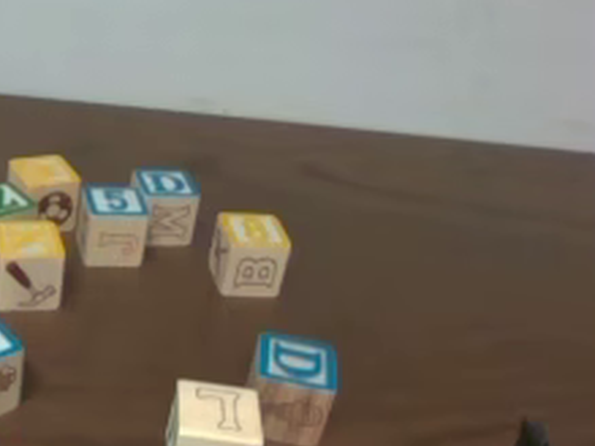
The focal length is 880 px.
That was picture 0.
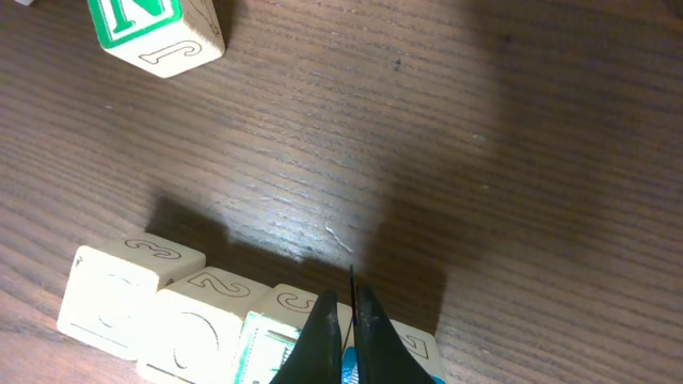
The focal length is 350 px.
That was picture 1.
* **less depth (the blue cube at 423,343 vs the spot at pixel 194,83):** blue cube at 423,343
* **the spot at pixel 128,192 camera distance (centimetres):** 14
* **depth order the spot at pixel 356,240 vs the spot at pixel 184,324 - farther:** spot at pixel 356,240
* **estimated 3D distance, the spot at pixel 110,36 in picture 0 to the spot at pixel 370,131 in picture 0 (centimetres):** 20
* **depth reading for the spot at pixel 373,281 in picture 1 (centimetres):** 13
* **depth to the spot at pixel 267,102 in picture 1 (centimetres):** 13
